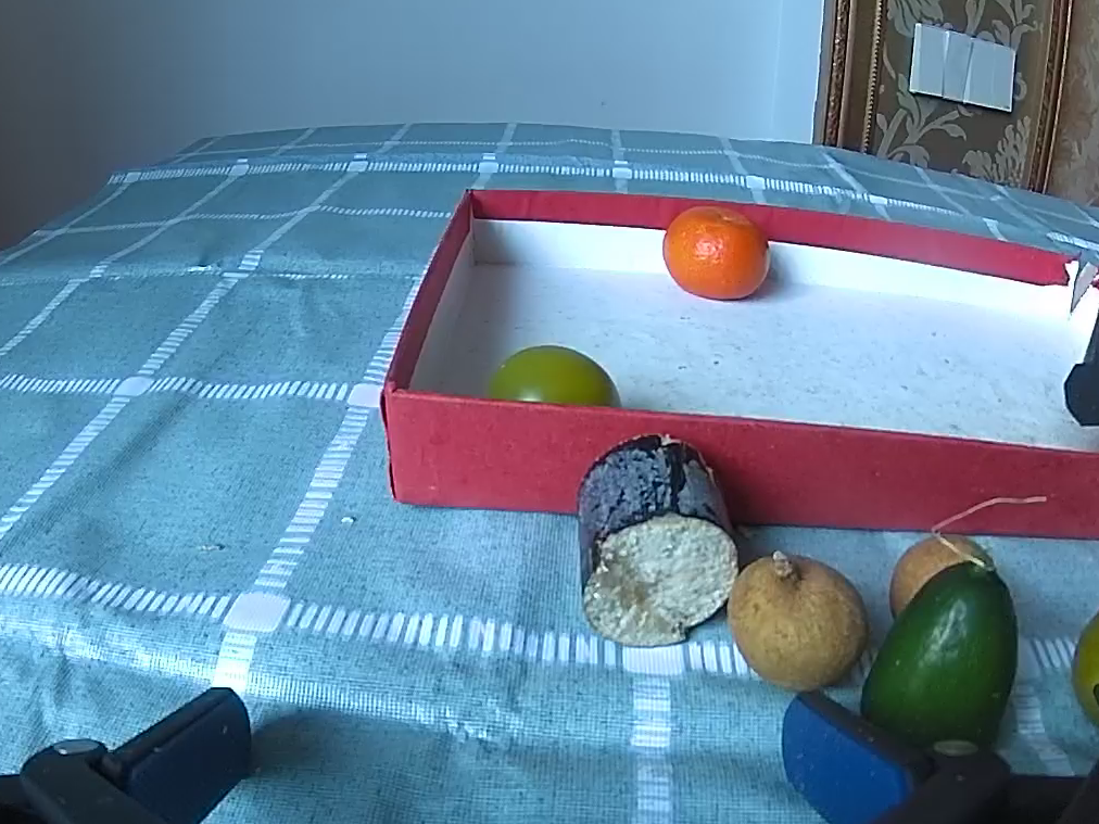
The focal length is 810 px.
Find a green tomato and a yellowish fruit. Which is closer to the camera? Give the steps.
Green tomato: pixel (543, 372), depth ≈ 20.5 cm
Yellowish fruit: pixel (797, 618), depth ≈ 15.3 cm
Depths: 15.3 < 20.5
Answer: yellowish fruit
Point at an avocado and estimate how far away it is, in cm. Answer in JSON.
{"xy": [942, 676], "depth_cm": 13.7}
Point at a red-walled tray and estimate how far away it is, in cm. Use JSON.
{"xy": [459, 451], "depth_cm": 19.8}
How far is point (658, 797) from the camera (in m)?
0.143
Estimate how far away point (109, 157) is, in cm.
76.5
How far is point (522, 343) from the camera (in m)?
0.286
